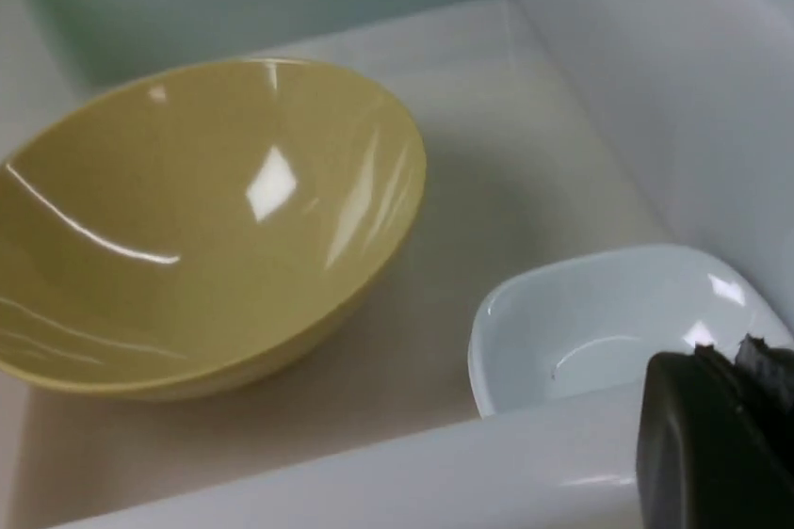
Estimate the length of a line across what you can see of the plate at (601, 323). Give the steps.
Real size: about 12.6 cm
Edges: (468, 353), (761, 296)
Apparent size = sqrt((761 - 468)^2 + (353 - 296)^2) = 298 px
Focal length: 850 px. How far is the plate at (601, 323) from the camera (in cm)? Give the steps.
Distance from the camera = focal length * real size / apparent size = 850 * 12.6 / 298 = 35.9 cm
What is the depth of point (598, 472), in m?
0.203
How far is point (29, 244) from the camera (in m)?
0.422
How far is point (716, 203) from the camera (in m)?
0.394
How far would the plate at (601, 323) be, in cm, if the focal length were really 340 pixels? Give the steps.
Distance from the camera = focal length * real size / apparent size = 340 * 12.6 / 298 = 14.4 cm
